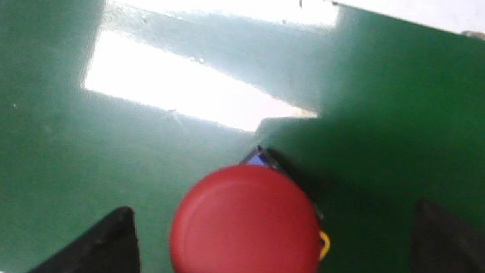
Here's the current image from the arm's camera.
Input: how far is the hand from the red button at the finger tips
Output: 2.4 cm
